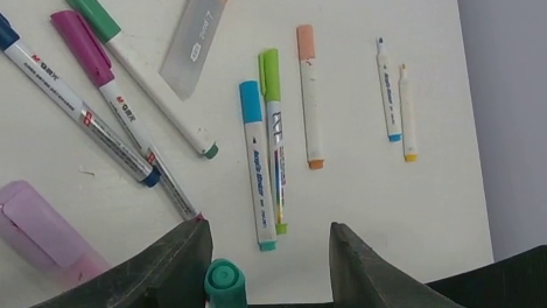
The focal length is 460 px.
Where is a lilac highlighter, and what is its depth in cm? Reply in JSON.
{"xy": [16, 212], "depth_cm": 19.9}
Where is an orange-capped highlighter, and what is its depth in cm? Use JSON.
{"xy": [196, 32], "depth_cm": 28.8}
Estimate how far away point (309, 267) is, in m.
0.365
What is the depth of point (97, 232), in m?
0.242
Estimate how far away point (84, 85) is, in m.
0.244
